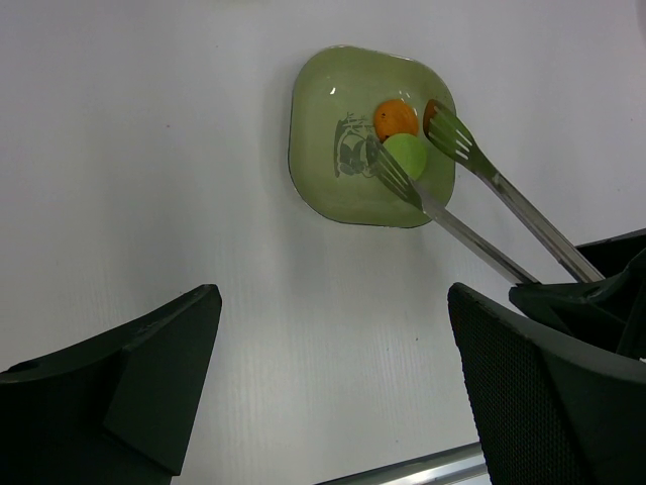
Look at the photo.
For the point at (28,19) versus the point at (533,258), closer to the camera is the point at (28,19).
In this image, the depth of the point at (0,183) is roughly 26.8 centimeters.
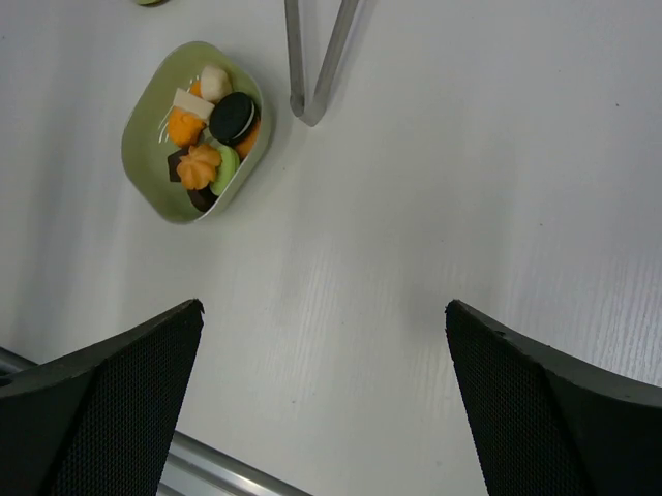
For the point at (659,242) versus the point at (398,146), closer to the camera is the point at (659,242).
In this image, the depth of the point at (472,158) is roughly 27.8 centimeters.
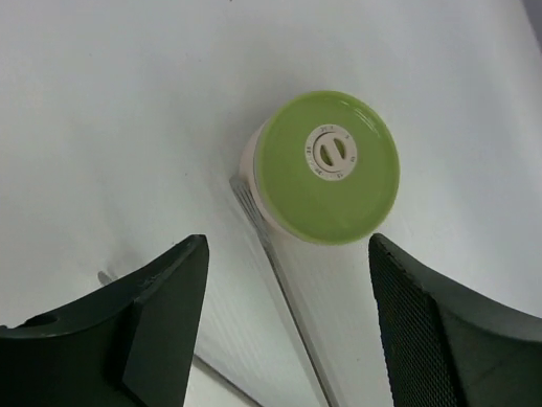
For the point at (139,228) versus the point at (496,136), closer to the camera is the point at (139,228).
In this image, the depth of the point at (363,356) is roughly 36.4 centimeters.
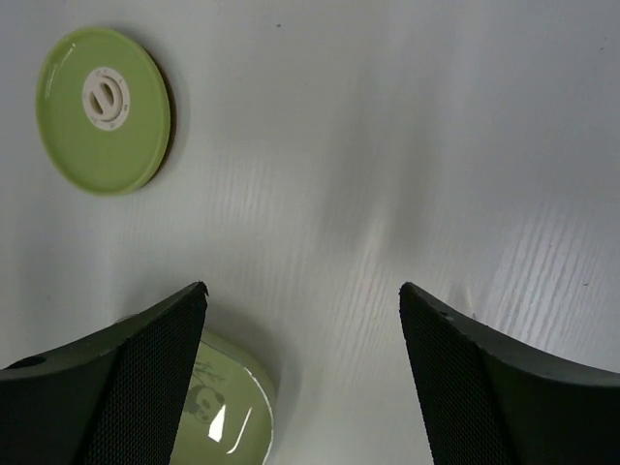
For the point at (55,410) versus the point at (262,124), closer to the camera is the point at (55,410).
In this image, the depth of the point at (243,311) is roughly 27.0 centimeters.
